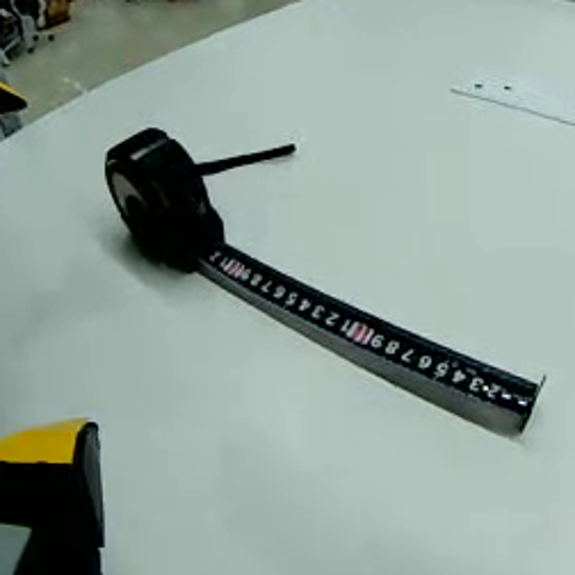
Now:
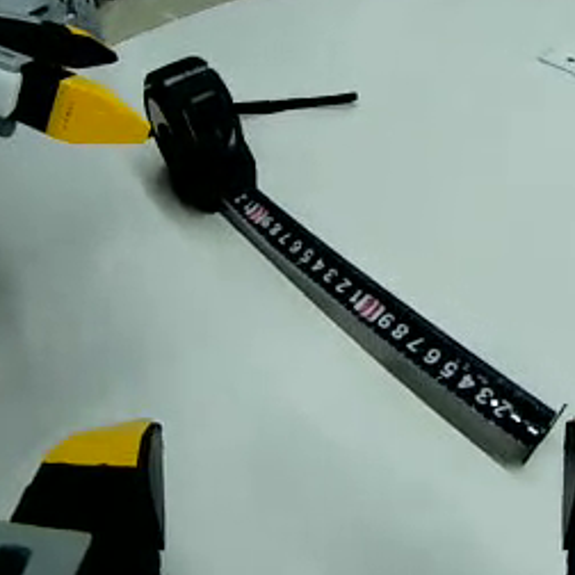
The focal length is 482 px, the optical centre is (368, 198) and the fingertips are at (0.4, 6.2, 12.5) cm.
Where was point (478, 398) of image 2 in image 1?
[471, 387]
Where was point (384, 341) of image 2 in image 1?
[380, 357]
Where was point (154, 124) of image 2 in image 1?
[119, 197]
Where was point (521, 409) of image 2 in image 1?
[509, 388]
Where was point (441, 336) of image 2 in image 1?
[428, 344]
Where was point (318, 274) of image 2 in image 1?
[306, 313]
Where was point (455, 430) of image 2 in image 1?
[454, 416]
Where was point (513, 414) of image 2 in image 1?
[504, 394]
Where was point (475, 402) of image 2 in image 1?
[471, 391]
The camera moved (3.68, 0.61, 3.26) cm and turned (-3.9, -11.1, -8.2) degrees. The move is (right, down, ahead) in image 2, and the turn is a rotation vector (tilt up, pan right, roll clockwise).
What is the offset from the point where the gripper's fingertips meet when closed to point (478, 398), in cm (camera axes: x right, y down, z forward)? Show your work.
Same point in image 1: (471, 387)
Lens distortion: significant, but it mostly cancels in the depth
With the camera's turn undone = (471, 387) rotated by (3.9, 11.1, 8.2) degrees = (542, 379)
Parallax in x = 542 − 478 = 64 px
Pixels from centre = 542 − 368 = 174 px
Depth = (focal length × move right − pixels from centre × move ahead) ÷ parallax = (482 × 3.68 − 174 × 3.26) ÷ 64 = (1773.76 − 567.24) ÷ 64 = 1206.52 ÷ 64 = 18.9 cm
Right of the camera ≈ 4.6 cm
Down from the camera ≈ 8.4 cm
Offset = (right, down, depth) − fingertips = (4.6, 8.4, 18.9) − (0.4, 6.2, 12.5) = (4.2, 2.2, 6.4) cm
Is that point where the fingertips would close? no
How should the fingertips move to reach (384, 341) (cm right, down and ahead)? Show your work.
Same point in image 1: (380, 357)
Lens distortion: small
With the camera's turn undone = (380, 357) rotated by (3.9, 11.1, 8.2) degrees = (453, 331)
Parallax in x = 453 − 384 = 69 px
Pixels from centre = 453 − 368 = 85 px
Depth = (focal length × move right − pixels from centre × move ahead) ÷ parallax = (482 × 3.68 − 85 × 3.26) ÷ 69 = (1773.76 − 277.1) ÷ 69 = 1496.66 ÷ 69 = 21.7 cm
Right of the camera ≈ 0.7 cm
Down from the camera ≈ 6.6 cm
Offset = (right, down, depth) − fingertips = (0.7, 6.6, 21.7) − (0.4, 6.2, 12.5) = (0.3, 0.4, 9.2) cm
Is that point where the fingertips would close? no
